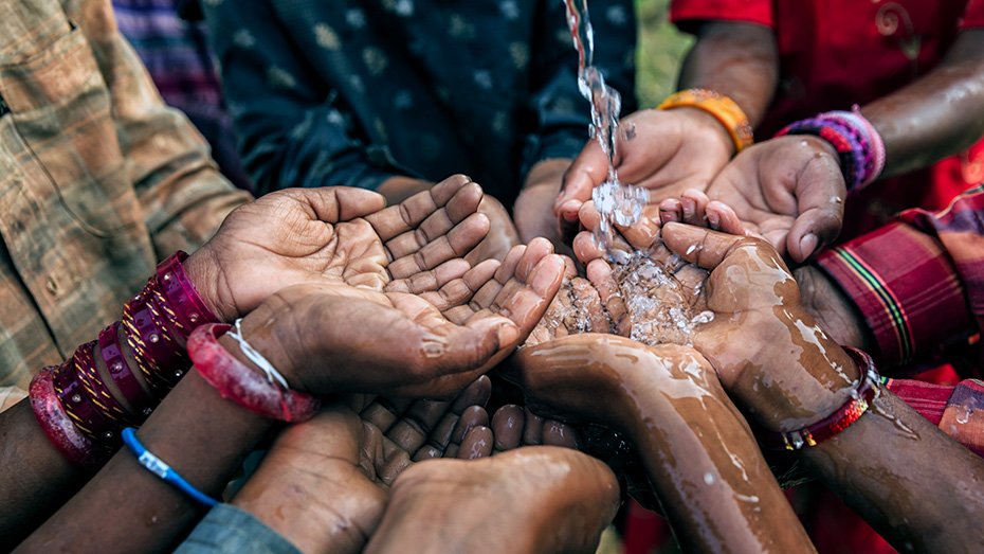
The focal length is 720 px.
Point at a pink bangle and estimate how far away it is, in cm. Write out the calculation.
Position in the image: (246, 379)
Endpoints: (188, 340), (305, 421)
Size in the image = sqrt((305 - 188)^2 + (421 - 340)^2) = 142 px
Actual size: about 6.1 cm
Distance = focal length * actual size / size in the image = 720 * 6.1 / 142 = 30.9 cm
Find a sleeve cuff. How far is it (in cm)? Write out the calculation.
Position in the image: (902, 290)
Endpoints: (853, 242), (952, 341)
Size in the image = sqrt((952 - 853)^2 + (341 - 242)^2) = 140 px
Actual size: about 8.0 cm
Distance = focal length * actual size / size in the image = 720 * 8.0 / 140 = 41.1 cm
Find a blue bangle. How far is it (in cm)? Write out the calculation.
Position in the image: (163, 469)
Endpoints: (121, 433), (211, 506)
Size in the image = sqrt((211 - 121)^2 + (506 - 433)^2) = 116 px
Actual size: about 4.9 cm
Distance = focal length * actual size / size in the image = 720 * 4.9 / 116 = 30.4 cm
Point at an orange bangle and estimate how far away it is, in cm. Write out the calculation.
Position in the image: (716, 110)
Endpoints: (676, 92), (753, 139)
Size in the image = sqrt((753 - 676)^2 + (139 - 92)^2) = 90 px
Actual size: about 6.4 cm
Distance = focal length * actual size / size in the image = 720 * 6.4 / 90 = 51.2 cm
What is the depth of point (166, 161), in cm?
54.6
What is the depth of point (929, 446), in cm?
32.6
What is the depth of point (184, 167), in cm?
55.8
